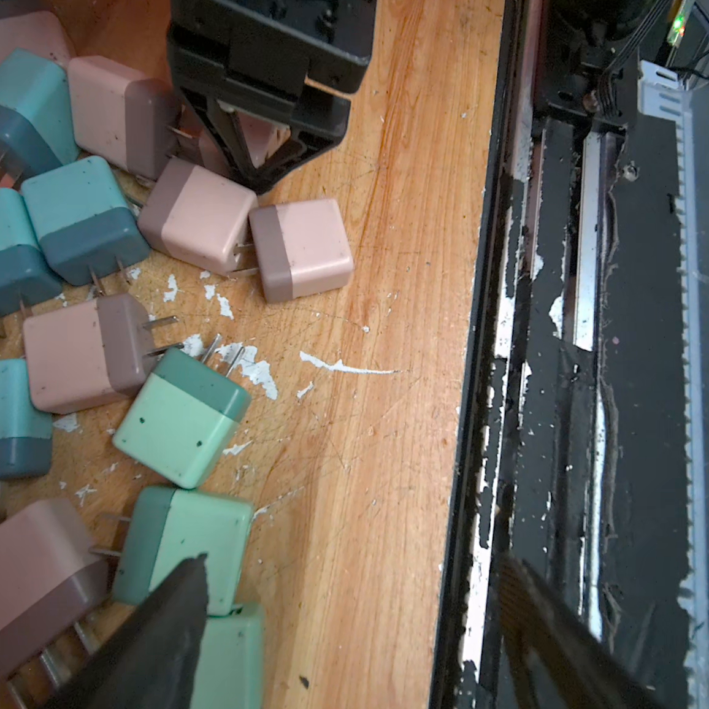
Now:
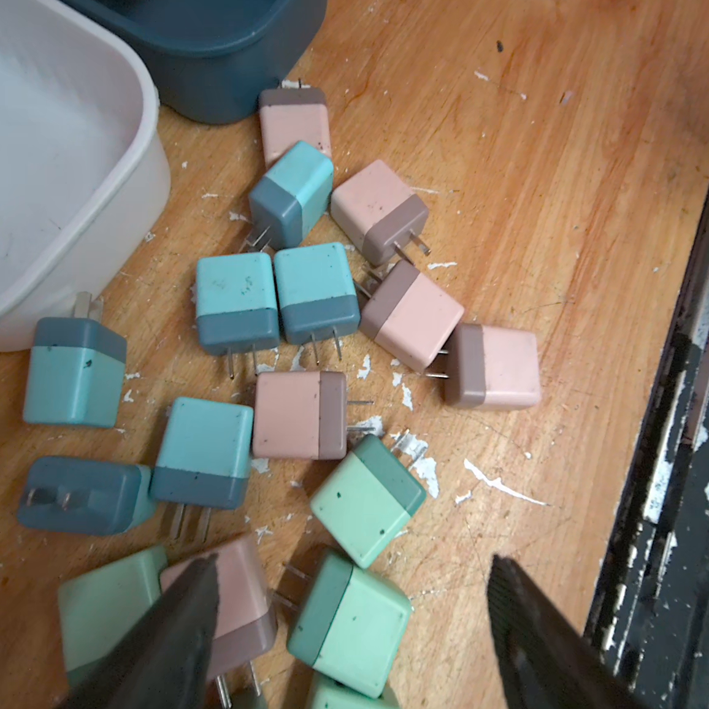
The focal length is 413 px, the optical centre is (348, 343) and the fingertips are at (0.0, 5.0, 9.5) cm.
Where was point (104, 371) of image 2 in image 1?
out of view
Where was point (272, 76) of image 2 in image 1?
out of view
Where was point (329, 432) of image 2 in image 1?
[118, 358]
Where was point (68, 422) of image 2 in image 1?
out of view
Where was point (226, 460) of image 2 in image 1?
out of view
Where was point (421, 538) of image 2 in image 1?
[267, 444]
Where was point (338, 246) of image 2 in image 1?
[96, 159]
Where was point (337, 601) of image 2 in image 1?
[159, 530]
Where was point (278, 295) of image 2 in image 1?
[33, 230]
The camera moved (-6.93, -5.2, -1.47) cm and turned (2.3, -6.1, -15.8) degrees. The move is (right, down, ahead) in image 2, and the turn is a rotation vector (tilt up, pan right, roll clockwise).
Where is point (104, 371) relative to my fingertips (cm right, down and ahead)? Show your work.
In image 1: out of view, so can't triangulate
Estimated depth ~ 20.1 cm
Right of the camera = (x - centre x) * depth / focal length = (104 - 348) * 20.1 / 413 = -11.9 cm
Down from the camera = (y - centre y) * depth / focal length = (371 - 343) * 20.1 / 413 = 1.4 cm
From the fingertips = (right, down, depth) - fingertips = (-11.9, 1.4, 20.1) - (0.0, 5.0, 9.5) = (-11.9, -3.6, 10.6) cm
Between the fingers? no
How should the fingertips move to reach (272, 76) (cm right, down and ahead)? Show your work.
In image 1: out of view, so can't triangulate
Estimated depth ~ 25.5 cm
Right of the camera ~ -4.7 cm
Down from the camera ~ -15.5 cm
From the fingertips = (right, down, depth) - fingertips = (-4.7, -15.5, 25.5) - (0.0, 5.0, 9.5) = (-4.7, -20.5, 16.0) cm
Between the fingers? no
